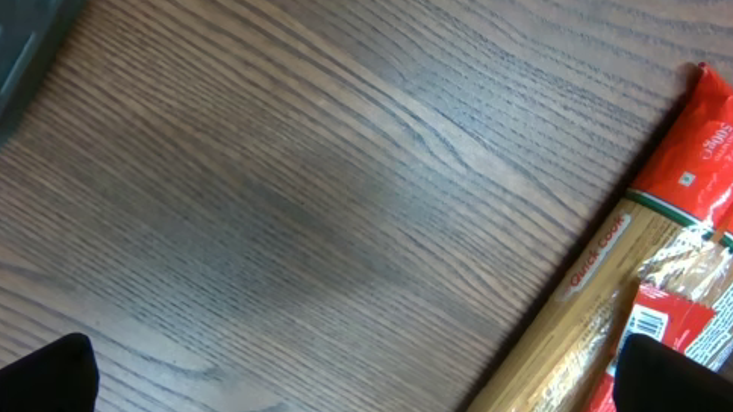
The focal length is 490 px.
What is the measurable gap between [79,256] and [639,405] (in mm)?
235

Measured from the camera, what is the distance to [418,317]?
0.250 m

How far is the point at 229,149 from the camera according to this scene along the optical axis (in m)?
0.226

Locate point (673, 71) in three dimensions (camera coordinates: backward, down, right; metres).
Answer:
(-0.235, -0.064, 0.146)

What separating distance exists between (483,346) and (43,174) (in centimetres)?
23.0

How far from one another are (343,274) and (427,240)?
4.5 cm

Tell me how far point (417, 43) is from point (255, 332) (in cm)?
16.0

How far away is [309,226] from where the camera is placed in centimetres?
23.6

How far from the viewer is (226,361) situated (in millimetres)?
247

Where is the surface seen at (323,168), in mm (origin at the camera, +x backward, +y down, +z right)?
(-231, -18, -21)

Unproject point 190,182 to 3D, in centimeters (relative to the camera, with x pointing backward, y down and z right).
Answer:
(-22.8, -1.1, -8.3)

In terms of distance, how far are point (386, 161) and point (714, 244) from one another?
14.5 cm

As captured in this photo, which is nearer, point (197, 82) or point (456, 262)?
point (197, 82)

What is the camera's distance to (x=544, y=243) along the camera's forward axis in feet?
0.811

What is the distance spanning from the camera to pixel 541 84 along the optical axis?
231mm

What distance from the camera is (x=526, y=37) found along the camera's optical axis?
227 millimetres

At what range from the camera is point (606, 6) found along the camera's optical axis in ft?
0.744

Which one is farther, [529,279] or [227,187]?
[529,279]

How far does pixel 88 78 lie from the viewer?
0.705ft

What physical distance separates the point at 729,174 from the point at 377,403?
0.637 feet
